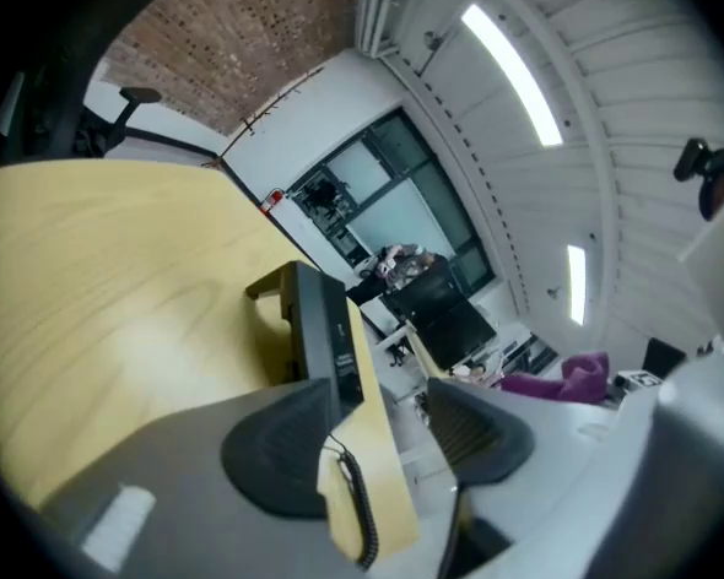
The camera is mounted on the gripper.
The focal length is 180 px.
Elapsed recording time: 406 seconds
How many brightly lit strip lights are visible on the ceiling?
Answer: Two.
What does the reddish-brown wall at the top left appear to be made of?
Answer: Brick.
Can you tell how far point (330,217) is from the camera (m)? Format: JSON
Answer: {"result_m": 2.6}
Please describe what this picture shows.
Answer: A tilted wide-angle view from a gripper shows its two dark fingertips near a black device on a pale wooden surface, in a room with a brick wall, a large window, monitors and a purple item in the background.
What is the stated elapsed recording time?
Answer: The stated elapsed recording time is 406 seconds.
Of the point seen at (325,326) and point (395,214), is the latter farther from the camera? Format: JSON
Answer: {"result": true}
